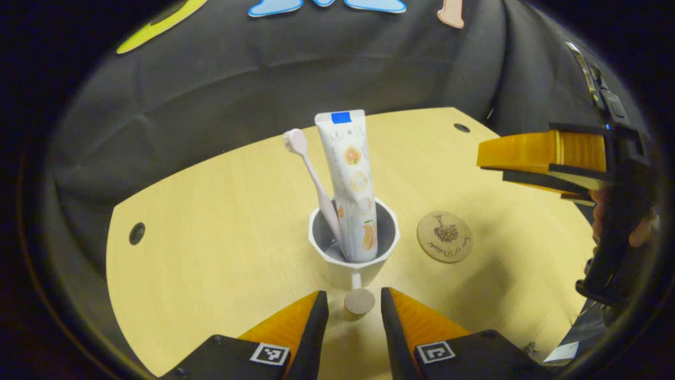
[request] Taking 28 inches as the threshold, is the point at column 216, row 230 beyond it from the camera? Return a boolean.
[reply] False
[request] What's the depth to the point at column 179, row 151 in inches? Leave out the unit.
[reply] 15.0
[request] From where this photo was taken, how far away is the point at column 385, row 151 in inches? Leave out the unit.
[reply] 17.5
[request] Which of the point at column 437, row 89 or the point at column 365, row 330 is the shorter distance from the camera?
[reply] point at column 365, row 330
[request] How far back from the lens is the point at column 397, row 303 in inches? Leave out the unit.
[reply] 4.3
